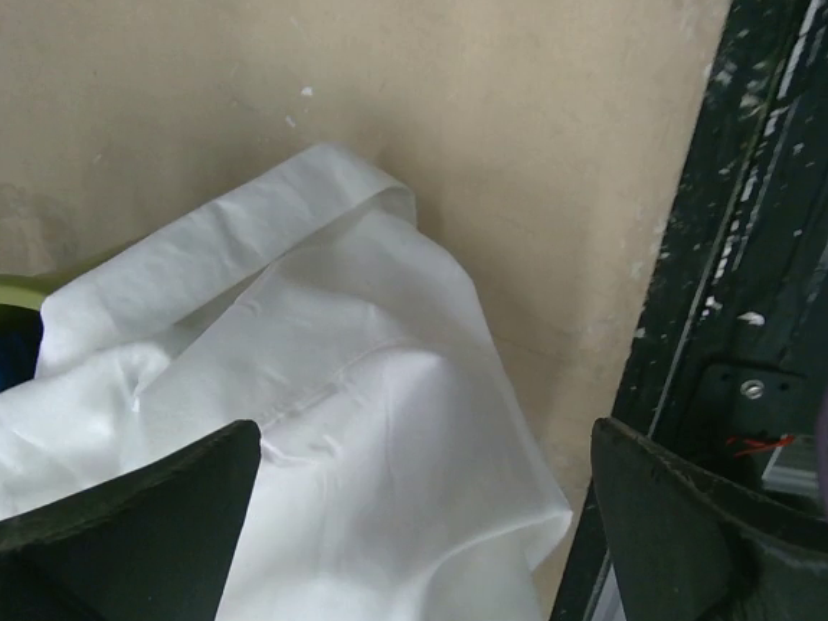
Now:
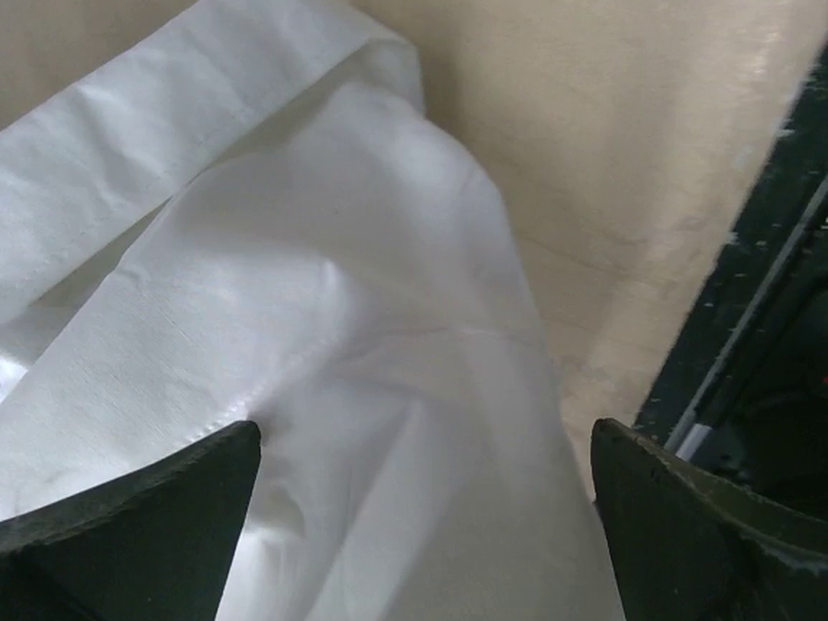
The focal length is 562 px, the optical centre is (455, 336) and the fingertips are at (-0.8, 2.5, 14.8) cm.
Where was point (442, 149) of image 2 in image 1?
[434, 252]
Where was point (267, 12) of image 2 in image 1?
[329, 166]
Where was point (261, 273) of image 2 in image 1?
[327, 310]
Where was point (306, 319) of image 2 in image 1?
[353, 334]
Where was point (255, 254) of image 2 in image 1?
[322, 296]
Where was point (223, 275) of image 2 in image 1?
[304, 311]
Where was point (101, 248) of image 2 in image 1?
[220, 294]
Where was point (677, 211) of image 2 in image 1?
[598, 309]
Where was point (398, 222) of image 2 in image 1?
[406, 290]
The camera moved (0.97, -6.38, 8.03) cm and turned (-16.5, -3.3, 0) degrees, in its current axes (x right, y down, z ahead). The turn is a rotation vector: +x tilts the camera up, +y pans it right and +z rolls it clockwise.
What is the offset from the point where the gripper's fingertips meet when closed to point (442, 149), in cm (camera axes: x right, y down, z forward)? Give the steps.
Match in image 1: (434, 252)
Lens distortion: small
With the camera's turn undone = (434, 252) rotated by (16.5, 3.3, 0) degrees = (466, 74)
Disparity in y = 74 − 149 = -75 px
Pixels from centre = 74 − 336 = -262 px
Depth = (focal length × move down − pixels from centre × move ahead) ÷ disparity = (562 × (-6.38) − (-262) × 8.03) ÷ (-75) = (-3585.56 − (-2103.86)) ÷ (-75) = -1481.7 ÷ (-75) = 19.8 cm
Right of the camera = (x − centre x) × depth ÷ focal length = (442 − 455) × 19.8 ÷ 562 = -0.5 cm
Down from the camera = (y − centre y) × depth ÷ focal length = (149 − 336) × 19.8 ÷ 562 = -6.6 cm
Offset = (right, down, depth) − fingertips = (-0.5, -6.6, 19.8) − (-0.8, 2.5, 14.8) = (0.3, -9.1, 5.0) cm
Would the fingertips close on that exact spot? no
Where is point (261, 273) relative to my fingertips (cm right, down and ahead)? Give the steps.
Match in image 1: (327, 310)
Lens distortion: small
With the camera's turn undone = (327, 310) rotated by (16.5, 3.3, 0) degrees = (355, 142)
Disparity in y = 142 − 273 = -131 px
Pixels from centre = 142 − 336 = -194 px
Depth = (focal length × move down − pixels from centre × move ahead) ÷ disparity = (562 × (-6.38) − (-194) × 8.03) ÷ (-131) = (-3585.56 − (-1557.82)) ÷ (-131) = -2027.74 ÷ (-131) = 15.5 cm
Right of the camera = (x − centre x) × depth ÷ focal length = (261 − 455) × 15.5 ÷ 562 = -5.4 cm
Down from the camera = (y − centre y) × depth ÷ focal length = (273 − 336) × 15.5 ÷ 562 = -1.7 cm
Offset = (right, down, depth) − fingertips = (-5.4, -1.7, 15.5) − (-0.8, 2.5, 14.8) = (-4.6, -4.2, 0.7) cm
Would the fingertips close on that exact spot? no
